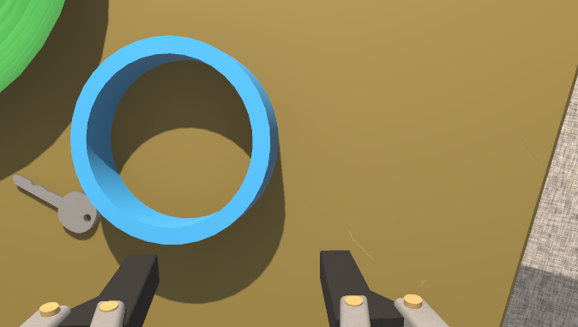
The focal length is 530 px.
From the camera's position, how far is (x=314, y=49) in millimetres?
242

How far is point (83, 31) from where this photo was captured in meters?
0.255

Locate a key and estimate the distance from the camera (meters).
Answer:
[66,205], 0.259 meters

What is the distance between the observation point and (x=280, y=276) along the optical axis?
251 millimetres

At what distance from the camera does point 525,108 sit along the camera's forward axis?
0.232 m

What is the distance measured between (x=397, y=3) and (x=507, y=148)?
0.080 meters

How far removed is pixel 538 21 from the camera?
9.02 inches

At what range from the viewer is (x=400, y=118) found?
239 mm

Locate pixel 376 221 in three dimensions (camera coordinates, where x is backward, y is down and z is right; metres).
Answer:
(-0.244, 0.026, 0.040)

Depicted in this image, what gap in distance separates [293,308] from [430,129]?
0.105m

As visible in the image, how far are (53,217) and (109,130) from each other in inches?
2.15

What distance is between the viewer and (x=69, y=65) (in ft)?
0.844

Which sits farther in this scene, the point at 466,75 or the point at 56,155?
the point at 56,155

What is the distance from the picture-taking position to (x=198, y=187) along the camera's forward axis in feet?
0.830

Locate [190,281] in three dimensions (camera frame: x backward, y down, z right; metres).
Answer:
(-0.257, 0.057, -0.048)

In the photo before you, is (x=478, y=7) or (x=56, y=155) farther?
(x=56, y=155)

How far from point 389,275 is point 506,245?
0.172ft
